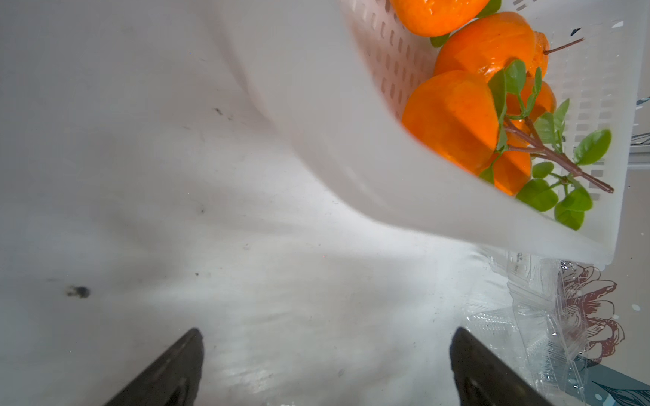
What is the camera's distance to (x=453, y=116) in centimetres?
13.5

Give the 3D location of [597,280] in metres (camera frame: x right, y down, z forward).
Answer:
(0.603, 0.160, 0.558)

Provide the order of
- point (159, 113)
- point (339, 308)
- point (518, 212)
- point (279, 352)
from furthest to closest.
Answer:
point (339, 308)
point (279, 352)
point (159, 113)
point (518, 212)

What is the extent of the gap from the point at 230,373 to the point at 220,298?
39 millimetres

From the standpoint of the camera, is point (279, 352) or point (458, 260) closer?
point (279, 352)

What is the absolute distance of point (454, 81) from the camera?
0.460 ft

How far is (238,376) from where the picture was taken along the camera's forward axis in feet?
0.445

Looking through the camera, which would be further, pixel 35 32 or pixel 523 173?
pixel 523 173

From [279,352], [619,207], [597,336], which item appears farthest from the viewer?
[597,336]

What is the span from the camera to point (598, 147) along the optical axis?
168mm

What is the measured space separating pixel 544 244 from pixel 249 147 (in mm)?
126

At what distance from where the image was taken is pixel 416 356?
240mm

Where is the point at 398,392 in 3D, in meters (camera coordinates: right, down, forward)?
(0.065, 0.157, 0.227)

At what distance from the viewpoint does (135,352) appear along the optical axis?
0.107m

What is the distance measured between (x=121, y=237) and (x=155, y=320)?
3.7 centimetres

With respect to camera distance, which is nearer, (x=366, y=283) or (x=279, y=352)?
(x=279, y=352)

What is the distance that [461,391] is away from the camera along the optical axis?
0.089 metres

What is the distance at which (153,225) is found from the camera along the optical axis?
106 millimetres

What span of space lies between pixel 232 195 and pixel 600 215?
1.007ft

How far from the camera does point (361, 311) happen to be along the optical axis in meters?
0.188

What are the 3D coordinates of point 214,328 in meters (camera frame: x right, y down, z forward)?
(-0.054, 0.057, 0.125)

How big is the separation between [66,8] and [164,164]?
0.056m

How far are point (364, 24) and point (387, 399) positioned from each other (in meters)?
0.271
